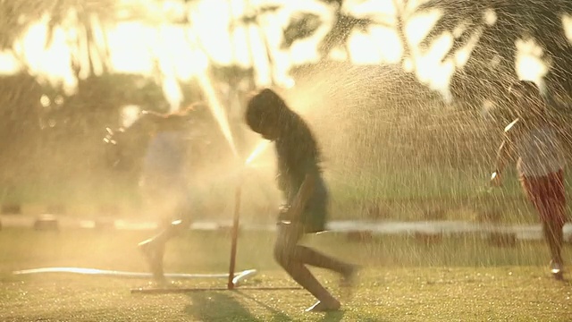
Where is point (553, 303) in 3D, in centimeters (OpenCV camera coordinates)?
(192, 102, 1502)

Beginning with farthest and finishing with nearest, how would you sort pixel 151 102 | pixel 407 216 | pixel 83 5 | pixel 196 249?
pixel 151 102, pixel 83 5, pixel 407 216, pixel 196 249

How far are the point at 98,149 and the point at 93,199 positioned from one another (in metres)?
10.8

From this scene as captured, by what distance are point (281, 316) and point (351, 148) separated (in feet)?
84.2

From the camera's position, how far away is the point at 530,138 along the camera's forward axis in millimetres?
18344

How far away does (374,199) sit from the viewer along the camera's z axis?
149 feet

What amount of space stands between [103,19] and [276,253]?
3803 cm

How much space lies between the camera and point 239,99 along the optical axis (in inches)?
1896

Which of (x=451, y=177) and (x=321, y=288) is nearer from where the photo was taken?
(x=321, y=288)

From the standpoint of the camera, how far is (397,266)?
21.7 meters

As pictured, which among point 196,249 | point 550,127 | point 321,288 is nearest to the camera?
point 321,288

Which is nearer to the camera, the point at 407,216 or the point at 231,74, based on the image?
the point at 407,216

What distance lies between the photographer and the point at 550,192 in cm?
1864

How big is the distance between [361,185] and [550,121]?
26.6 m

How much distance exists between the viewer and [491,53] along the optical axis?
122ft

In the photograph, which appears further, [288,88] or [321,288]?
[288,88]

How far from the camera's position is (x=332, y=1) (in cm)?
4206

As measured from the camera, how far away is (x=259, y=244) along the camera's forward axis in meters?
29.1

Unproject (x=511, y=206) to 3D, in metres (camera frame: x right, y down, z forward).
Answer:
(4.78, 0.96, 44.47)

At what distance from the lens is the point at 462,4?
43437 mm

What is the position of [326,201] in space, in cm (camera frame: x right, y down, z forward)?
(28, 28, 1423)

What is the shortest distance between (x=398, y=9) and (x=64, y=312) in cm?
2421

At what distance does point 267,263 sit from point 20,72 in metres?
46.3
